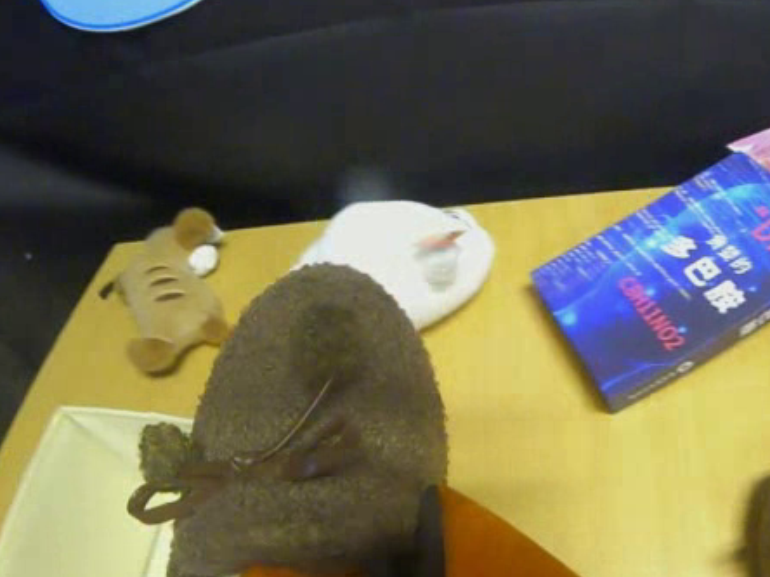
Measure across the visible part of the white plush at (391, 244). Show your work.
True span ~ 15.3 cm
Opposite edges: (334, 216), (479, 288)
Span in pixels = sqrt((479 - 334)**2 + (288 - 216)**2) = 162 px
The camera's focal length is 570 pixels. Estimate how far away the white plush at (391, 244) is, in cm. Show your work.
Distance from the camera = focal length * true span / span in pixels = 570 * 15.3 / 162 = 53.8 cm
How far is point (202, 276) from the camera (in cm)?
68.3
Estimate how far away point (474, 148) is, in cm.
72.9
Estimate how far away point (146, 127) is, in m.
0.707
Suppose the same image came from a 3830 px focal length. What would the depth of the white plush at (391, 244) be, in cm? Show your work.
Distance from the camera = focal length * true span / span in pixels = 3830 * 15.3 / 162 = 361.7 cm
